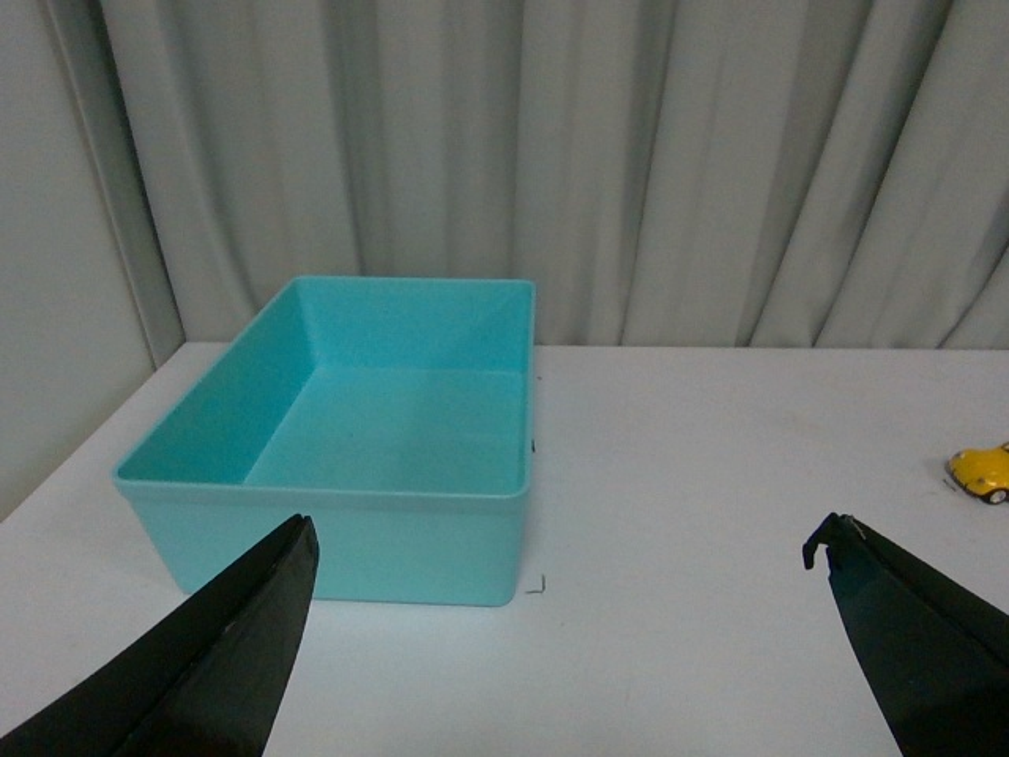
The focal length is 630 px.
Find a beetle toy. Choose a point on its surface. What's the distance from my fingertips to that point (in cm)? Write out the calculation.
Where the fingertips would meet: at (558, 519), depth ~ 10.2 cm
Beetle toy: at (984, 470), depth ~ 49.6 cm
Ahead = object depth - fingertip depth = 49.6 - 10.2 = 39.4 cm
Right of the fingertips ~ 37.4 cm
Down from the fingertips ~ 4.5 cm
Distance = sqrt(ahead**2 + right**2 + down**2) = sqrt(39.4**2 + 37.4**2 + 4.5**2) = 54.5 cm
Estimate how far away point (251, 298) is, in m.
0.647
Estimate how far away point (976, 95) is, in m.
0.538
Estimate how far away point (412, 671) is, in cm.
36.7
